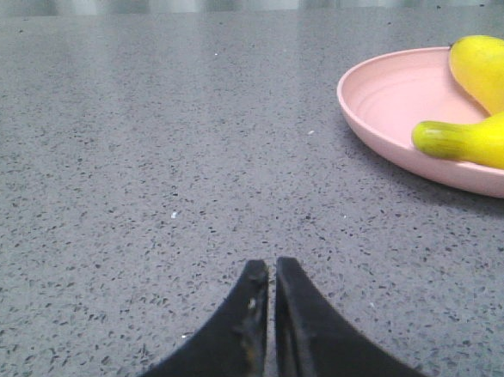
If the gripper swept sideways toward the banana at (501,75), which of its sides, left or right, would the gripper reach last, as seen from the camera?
right
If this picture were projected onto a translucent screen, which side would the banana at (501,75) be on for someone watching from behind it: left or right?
left
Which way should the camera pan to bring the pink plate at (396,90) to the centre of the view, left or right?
right
